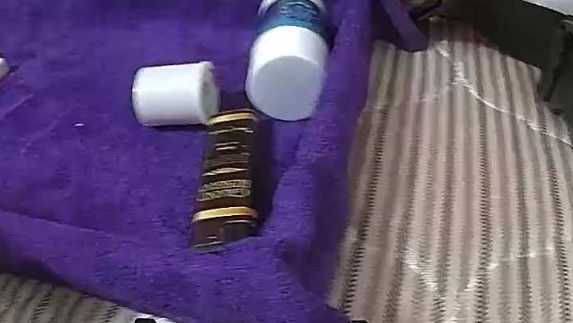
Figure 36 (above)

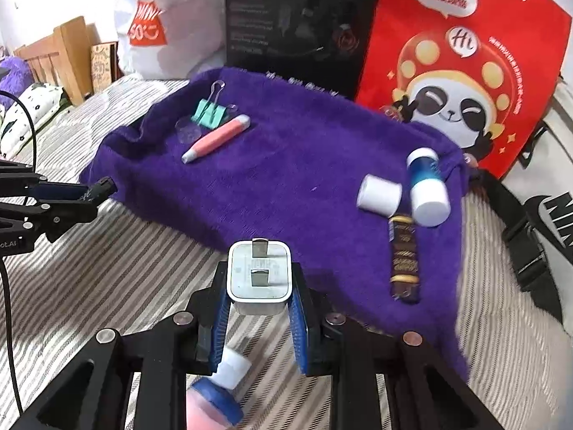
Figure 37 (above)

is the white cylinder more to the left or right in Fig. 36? left
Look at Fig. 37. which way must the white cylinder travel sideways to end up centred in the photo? left
